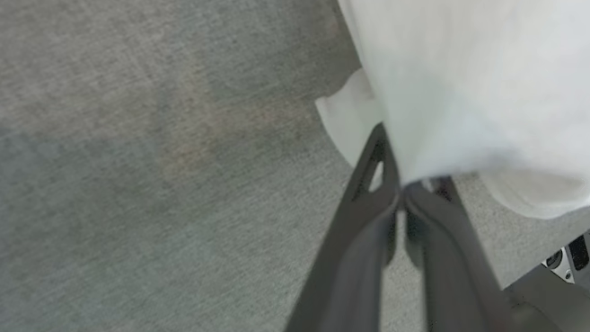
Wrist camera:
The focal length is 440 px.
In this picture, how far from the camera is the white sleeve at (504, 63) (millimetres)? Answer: ~71 millimetres
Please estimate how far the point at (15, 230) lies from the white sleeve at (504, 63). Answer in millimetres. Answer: ~129 millimetres
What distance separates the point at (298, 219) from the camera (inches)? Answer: ~6 inches
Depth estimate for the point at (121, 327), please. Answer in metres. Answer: ~0.15 metres
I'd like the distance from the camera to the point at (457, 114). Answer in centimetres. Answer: ~8 centimetres
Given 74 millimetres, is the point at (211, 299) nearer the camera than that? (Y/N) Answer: N
